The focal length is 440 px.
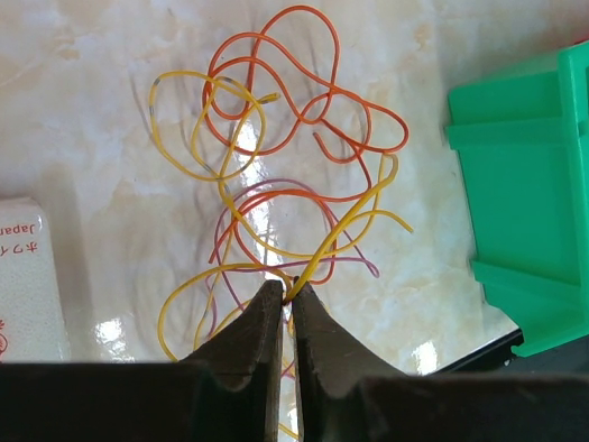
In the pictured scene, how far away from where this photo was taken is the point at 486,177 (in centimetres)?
25.8

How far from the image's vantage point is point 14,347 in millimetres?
147

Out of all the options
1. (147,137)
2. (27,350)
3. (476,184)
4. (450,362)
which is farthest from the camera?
(450,362)

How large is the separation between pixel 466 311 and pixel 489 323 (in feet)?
0.092

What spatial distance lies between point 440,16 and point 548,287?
0.165 m

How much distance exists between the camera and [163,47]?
0.188 meters

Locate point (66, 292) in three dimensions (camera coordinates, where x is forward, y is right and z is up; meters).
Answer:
(0.179, -0.095, -0.030)

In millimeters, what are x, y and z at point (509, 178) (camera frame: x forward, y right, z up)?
(243, 118, 23)

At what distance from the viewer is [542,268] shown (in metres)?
0.243

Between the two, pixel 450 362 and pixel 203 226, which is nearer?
pixel 203 226

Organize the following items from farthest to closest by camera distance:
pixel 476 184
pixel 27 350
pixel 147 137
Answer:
1. pixel 476 184
2. pixel 147 137
3. pixel 27 350

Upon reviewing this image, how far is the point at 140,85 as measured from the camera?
0.607ft

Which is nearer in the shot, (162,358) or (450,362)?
(162,358)

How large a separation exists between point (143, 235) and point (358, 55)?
0.470 feet

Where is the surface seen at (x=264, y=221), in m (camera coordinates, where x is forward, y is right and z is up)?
(0.218, -0.015, 0.000)

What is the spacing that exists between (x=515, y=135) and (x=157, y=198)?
18.0 cm

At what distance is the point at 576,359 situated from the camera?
35.8 cm

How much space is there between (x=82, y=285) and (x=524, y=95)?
224 millimetres

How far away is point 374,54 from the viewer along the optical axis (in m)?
0.238

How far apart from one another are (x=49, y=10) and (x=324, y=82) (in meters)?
0.124

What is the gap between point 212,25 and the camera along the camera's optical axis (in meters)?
0.197

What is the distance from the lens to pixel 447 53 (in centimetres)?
26.1

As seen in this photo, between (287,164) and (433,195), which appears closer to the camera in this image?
(287,164)
